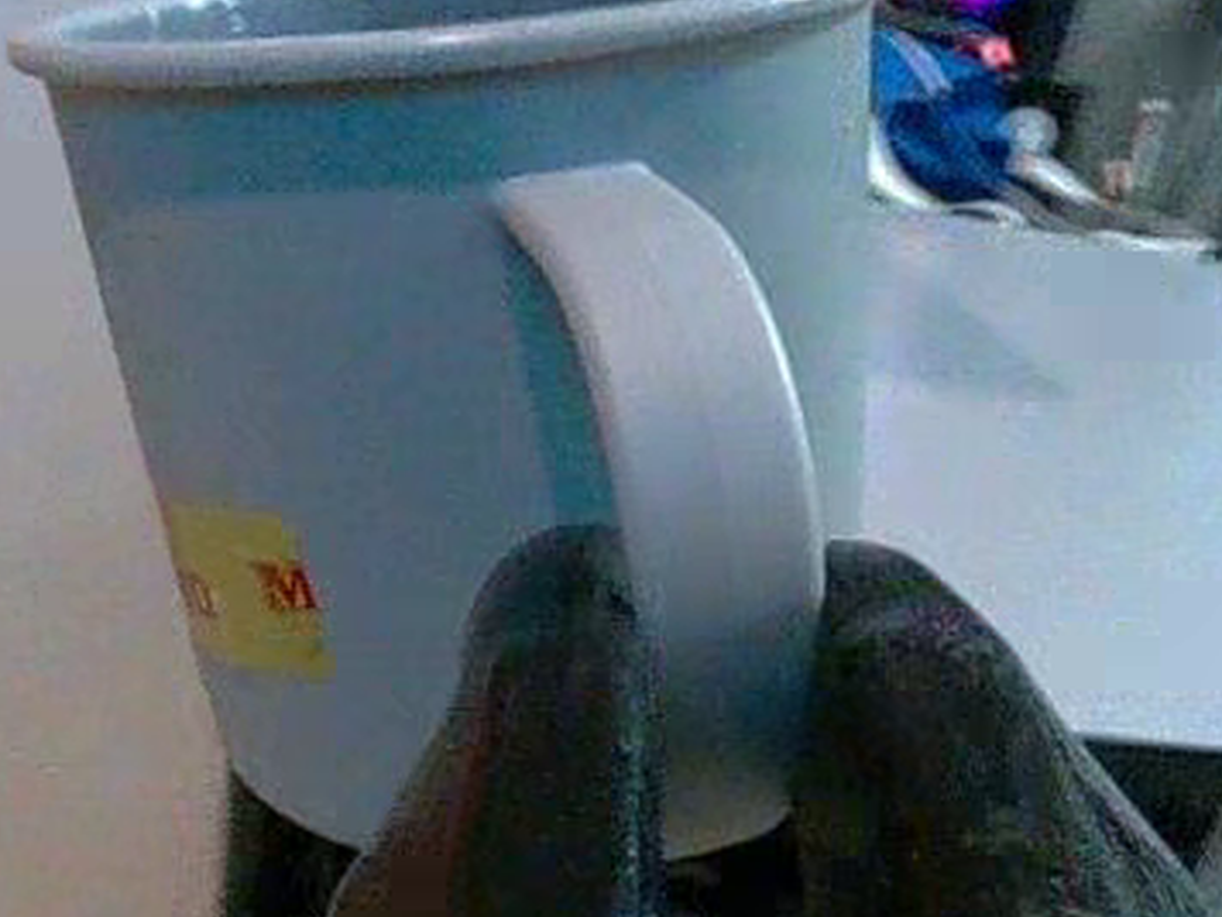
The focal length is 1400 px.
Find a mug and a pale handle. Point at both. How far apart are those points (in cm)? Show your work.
Mug: pixel (478, 252), depth ≈ 10.1 cm
Pale handle: pixel (684, 362), depth ≈ 8.5 cm
Gap in the image plane ≈ 1.7 cm
Depth gap = 10.1 − 8.5 = 1.6 cm
Straight-line distance = √(gap in the image plane² + depth gap²) = √(1.7² + 1.6²) = 2.3 cm
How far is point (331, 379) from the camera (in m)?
0.11
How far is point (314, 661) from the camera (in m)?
0.13
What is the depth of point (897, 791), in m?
0.07
